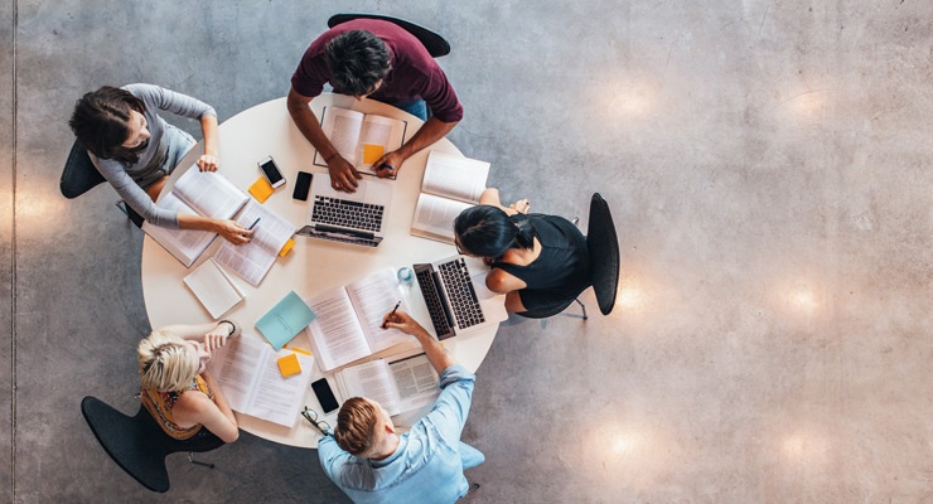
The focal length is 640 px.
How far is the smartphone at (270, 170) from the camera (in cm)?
248.3
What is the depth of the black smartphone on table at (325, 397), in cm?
243.8
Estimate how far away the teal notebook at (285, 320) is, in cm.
243.6
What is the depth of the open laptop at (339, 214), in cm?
250.0
